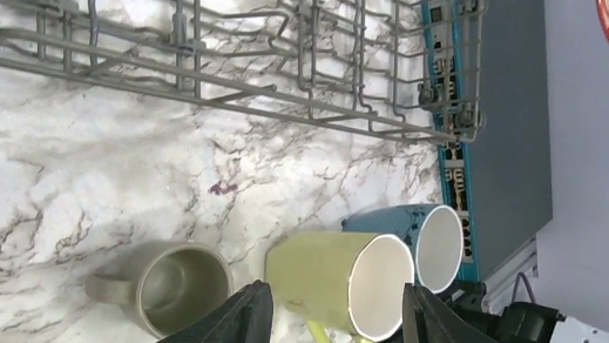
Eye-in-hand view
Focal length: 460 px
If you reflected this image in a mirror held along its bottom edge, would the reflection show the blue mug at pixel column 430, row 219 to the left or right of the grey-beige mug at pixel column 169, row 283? right
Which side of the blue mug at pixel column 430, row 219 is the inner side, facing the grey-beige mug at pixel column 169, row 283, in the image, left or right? left
